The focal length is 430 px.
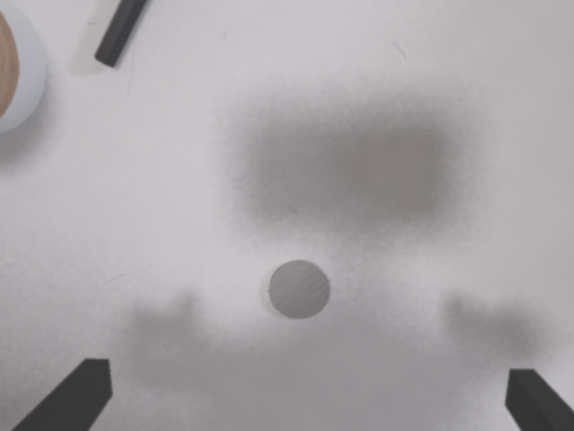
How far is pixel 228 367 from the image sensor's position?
0.577ft

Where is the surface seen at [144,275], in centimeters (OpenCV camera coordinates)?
(-5.3, 2.3, 16.7)

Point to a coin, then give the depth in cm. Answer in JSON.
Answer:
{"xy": [299, 289], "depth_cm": 16.5}

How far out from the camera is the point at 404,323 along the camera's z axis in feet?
0.559

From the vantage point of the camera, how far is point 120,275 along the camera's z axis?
0.167 metres

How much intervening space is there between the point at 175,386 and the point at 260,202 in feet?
0.274

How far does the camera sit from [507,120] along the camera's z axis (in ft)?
0.496

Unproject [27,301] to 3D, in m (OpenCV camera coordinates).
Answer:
(-0.098, 0.032, 0.170)

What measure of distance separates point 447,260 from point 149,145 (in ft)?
0.386

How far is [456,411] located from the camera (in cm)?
18.0

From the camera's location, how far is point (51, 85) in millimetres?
151

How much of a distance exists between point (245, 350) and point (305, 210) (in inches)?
2.42

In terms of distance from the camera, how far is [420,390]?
178 millimetres

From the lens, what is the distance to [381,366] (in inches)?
6.89

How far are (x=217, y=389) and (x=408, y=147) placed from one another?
4.77 inches
